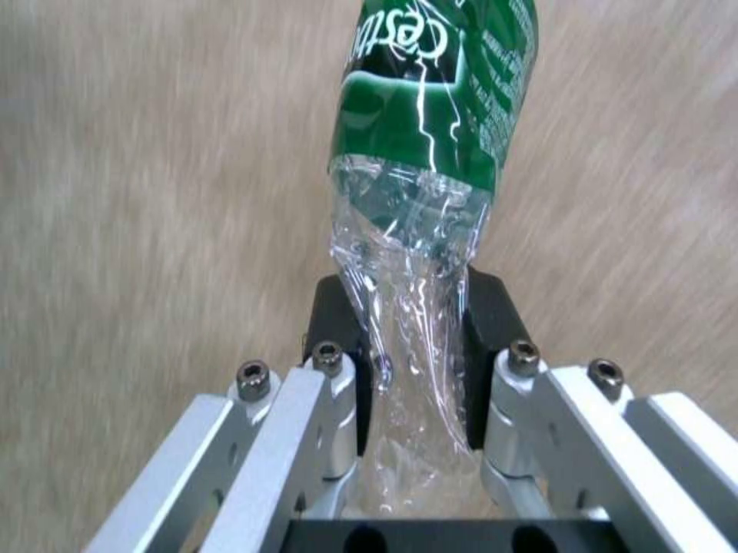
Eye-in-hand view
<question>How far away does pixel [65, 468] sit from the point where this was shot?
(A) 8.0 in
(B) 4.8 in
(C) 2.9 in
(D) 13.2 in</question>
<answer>A</answer>
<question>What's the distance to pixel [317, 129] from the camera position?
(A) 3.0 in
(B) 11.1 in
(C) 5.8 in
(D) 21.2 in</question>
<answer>B</answer>
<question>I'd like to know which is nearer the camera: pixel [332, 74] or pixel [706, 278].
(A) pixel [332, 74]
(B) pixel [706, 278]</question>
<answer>B</answer>
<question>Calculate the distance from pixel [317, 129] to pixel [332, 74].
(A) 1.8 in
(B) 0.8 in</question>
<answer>A</answer>
